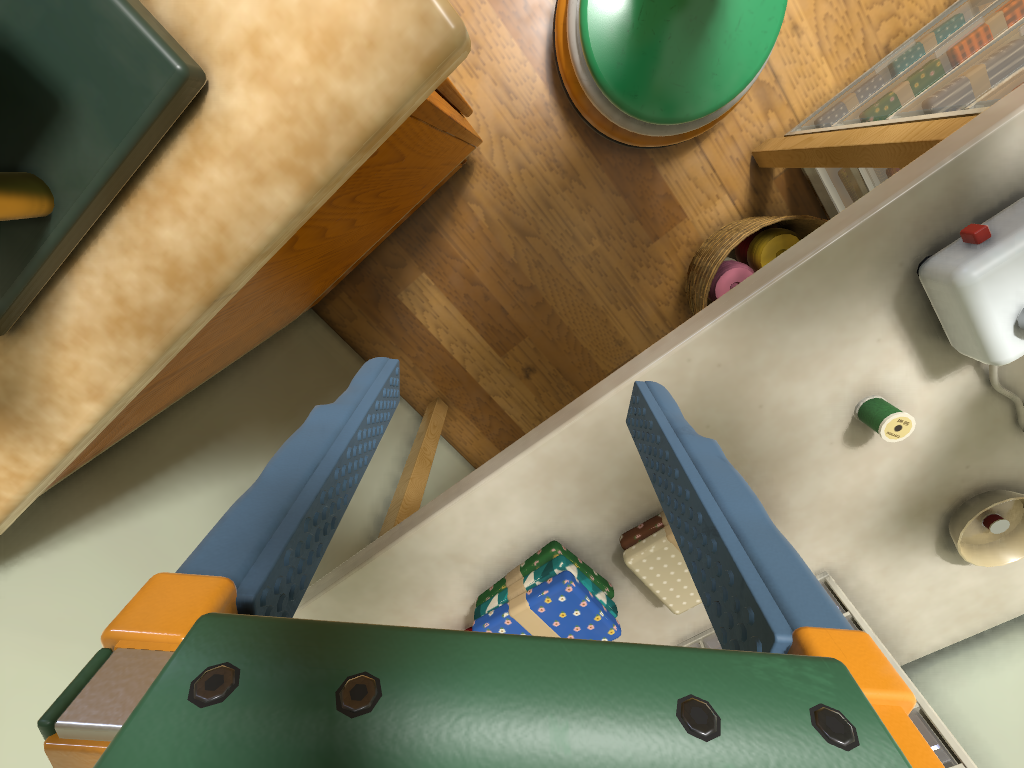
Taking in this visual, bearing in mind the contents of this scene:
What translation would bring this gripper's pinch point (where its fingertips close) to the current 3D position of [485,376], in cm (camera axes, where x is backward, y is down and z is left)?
(-114.4, -2.3, 7.4)

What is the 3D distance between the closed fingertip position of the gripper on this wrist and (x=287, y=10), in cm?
22.6

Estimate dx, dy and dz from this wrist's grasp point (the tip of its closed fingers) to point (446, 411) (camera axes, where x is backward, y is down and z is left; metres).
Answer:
(-1.152, 0.074, 0.183)

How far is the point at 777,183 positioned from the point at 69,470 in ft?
4.491

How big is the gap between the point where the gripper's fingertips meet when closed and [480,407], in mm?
1189

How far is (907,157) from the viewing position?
2.170 feet

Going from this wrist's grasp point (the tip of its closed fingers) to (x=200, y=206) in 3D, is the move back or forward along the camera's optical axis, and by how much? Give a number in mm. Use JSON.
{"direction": "forward", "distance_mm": 103}

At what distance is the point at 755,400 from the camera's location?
491mm

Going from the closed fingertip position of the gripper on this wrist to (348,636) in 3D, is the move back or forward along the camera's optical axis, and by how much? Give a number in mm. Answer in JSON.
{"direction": "back", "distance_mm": 111}

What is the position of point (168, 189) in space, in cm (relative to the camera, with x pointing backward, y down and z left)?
(-26.8, -10.9, 19.3)

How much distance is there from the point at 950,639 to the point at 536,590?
1.890ft

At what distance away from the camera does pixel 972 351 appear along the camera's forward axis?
42.3 centimetres

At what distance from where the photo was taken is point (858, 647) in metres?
0.073

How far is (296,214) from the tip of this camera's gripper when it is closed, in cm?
19.5

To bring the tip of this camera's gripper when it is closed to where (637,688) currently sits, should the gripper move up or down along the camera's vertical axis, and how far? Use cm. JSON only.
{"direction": "down", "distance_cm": 3.2}

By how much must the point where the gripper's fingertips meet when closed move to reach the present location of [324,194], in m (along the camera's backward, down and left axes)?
(-0.114, -0.115, 0.112)

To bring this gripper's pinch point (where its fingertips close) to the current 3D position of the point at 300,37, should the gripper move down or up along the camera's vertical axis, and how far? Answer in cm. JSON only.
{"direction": "up", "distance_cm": 17.5}

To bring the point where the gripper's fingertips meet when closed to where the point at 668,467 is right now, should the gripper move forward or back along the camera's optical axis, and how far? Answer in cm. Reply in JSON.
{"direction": "back", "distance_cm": 4.3}

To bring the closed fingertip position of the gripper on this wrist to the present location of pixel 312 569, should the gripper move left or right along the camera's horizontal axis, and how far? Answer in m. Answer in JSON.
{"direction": "left", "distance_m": 0.042}

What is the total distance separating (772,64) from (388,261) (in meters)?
0.951
